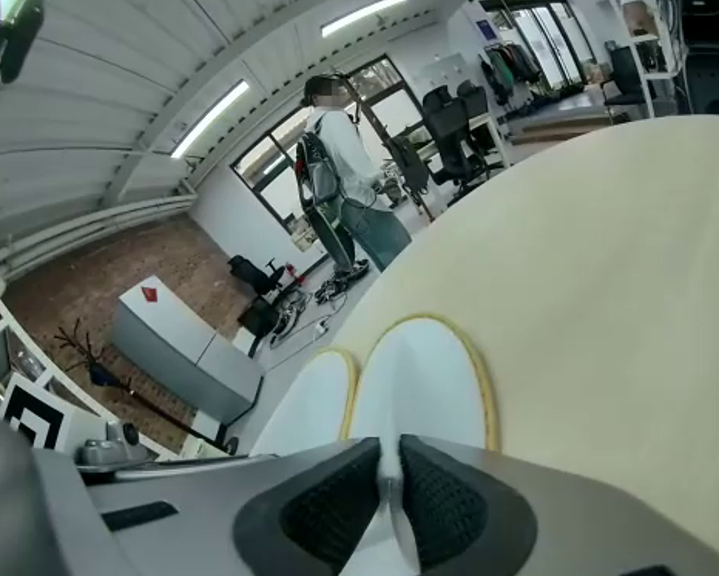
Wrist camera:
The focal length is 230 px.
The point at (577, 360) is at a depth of 10 cm.
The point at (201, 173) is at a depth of 368 cm.
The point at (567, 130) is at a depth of 214 cm.
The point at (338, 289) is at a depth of 264 cm.
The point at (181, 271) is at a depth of 304 cm.
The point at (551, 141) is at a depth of 241 cm.
